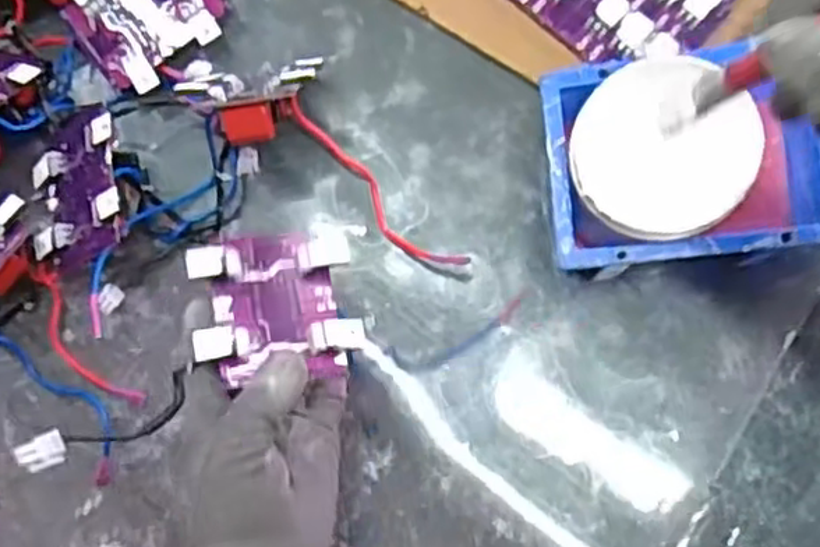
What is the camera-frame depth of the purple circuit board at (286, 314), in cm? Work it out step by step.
Edges: (190, 331), (365, 331)
Actual size across the view ≈ 9.2 cm
Size in pixels = 365 - 190 = 175 px
Focal length ≈ 880 px
Depth = focal length * actual size / size in pixels = 880 * 9.2 / 175 = 46.3 cm
